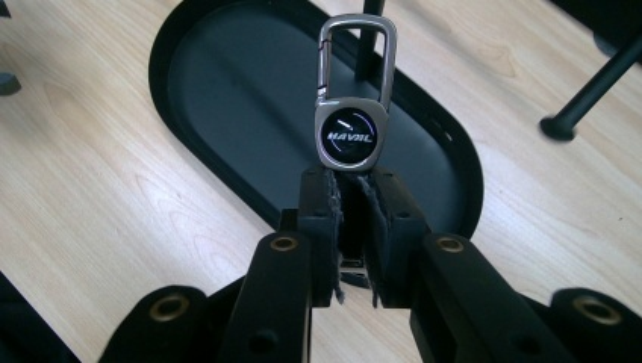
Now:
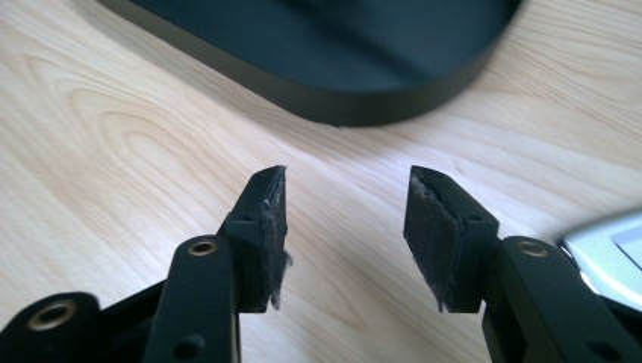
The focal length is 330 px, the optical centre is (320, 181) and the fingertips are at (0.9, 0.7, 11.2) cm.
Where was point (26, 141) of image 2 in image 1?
[144, 246]
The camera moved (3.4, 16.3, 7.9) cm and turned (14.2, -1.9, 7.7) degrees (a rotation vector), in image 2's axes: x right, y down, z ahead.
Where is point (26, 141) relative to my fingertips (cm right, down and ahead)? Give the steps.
Match in image 1: (144, 246)
Lens distortion: small
Corrected for the turn = (144, 246) rotated by (-14.2, 1.9, -7.7) degrees = (159, 360)
Shift in y = 360 - 141 = 219 px
Pixels from centre = 360 - 181 = 179 px
Depth = (focal length * move down - pixels from centre * move ahead) / shift = (330 * 16.3 - 179 * 7.9) / 219 = (5379 - 1414.1) / 219 = 3964.9 / 219 = 18.1 cm
Right of the camera: about -16.3 cm
Down from the camera: about -2.2 cm
Offset = (right, down, depth) - fingertips = (-16.3, -2.2, 18.1) - (0.9, 0.7, 11.2) = (-17.2, -2.9, 6.9) cm
Between the fingers? no
